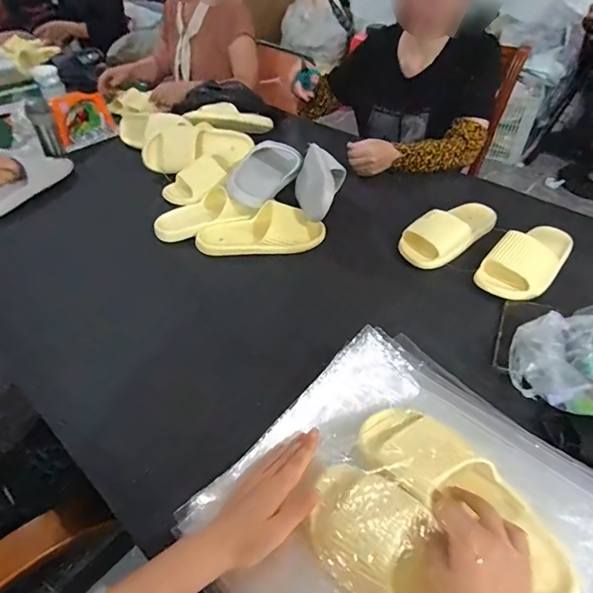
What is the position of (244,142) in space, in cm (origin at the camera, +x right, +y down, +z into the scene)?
(-13.7, -40.4, 113.7)

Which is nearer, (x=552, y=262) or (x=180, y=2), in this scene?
(x=552, y=262)

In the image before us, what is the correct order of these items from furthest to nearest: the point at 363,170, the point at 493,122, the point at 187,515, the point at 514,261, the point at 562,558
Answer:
the point at 493,122
the point at 363,170
the point at 514,261
the point at 187,515
the point at 562,558

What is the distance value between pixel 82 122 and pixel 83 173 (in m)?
0.291

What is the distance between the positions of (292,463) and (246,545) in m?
0.090

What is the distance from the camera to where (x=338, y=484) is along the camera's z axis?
45.7cm

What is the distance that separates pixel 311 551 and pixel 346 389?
19.5 cm

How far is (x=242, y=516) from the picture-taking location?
42.8cm

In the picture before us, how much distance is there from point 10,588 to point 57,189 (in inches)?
31.23

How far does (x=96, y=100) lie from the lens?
1336mm

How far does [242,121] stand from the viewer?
1.234 meters

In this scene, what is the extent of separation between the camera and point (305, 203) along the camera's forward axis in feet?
2.885

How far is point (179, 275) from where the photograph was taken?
88.9cm

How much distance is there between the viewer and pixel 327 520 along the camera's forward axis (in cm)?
42.8

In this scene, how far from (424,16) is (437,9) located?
0.115 feet

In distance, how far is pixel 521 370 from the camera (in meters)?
0.578

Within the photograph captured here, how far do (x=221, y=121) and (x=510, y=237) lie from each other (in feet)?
2.655

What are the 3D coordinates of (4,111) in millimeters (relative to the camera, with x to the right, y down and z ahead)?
(-1203, -764, 1782)

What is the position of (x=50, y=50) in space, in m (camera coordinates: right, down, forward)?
(-1.295, -1.295, 2.274)

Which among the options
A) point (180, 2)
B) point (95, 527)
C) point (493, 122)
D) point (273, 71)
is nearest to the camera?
point (95, 527)

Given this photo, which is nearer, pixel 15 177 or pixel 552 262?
pixel 552 262

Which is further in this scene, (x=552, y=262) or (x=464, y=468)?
(x=552, y=262)

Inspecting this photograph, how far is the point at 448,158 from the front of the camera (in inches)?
42.67
